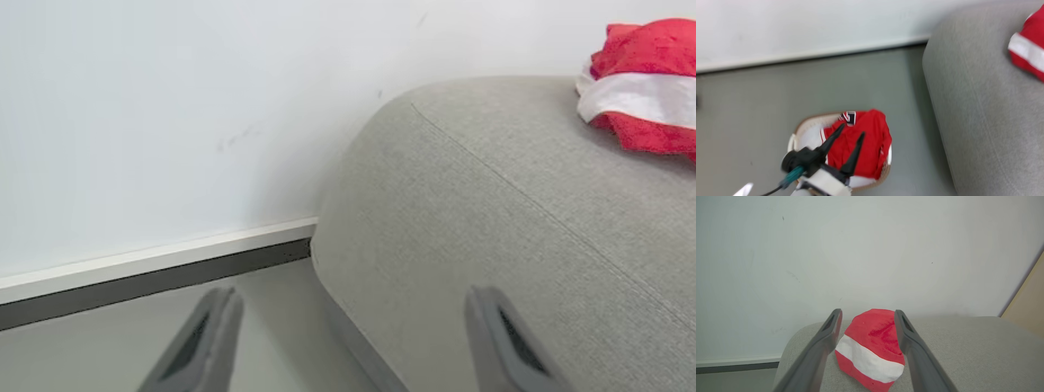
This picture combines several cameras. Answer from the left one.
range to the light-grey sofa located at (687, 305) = 363 mm
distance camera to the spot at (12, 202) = 510 mm
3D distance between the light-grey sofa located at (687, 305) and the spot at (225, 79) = 454 mm
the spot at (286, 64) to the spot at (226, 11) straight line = 94 mm
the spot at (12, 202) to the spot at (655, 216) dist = 558 mm
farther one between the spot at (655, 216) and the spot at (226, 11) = The spot at (226, 11)
